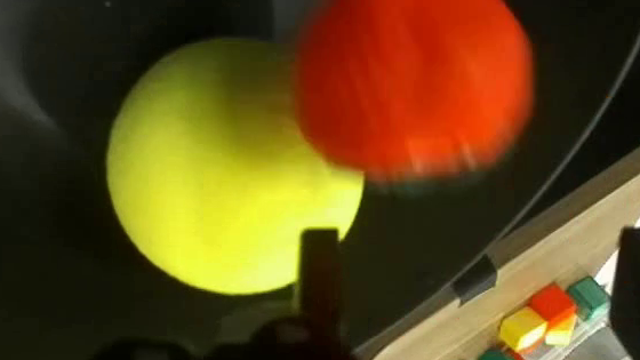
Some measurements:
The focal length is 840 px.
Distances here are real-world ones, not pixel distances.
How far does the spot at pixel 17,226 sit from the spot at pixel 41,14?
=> ~5.3cm
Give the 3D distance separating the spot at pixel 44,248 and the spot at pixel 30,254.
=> About 0.4cm, straight-line.
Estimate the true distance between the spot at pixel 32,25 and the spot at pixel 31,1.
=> Around 0.6cm, point to point.
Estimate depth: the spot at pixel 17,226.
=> Close to 21.0cm.
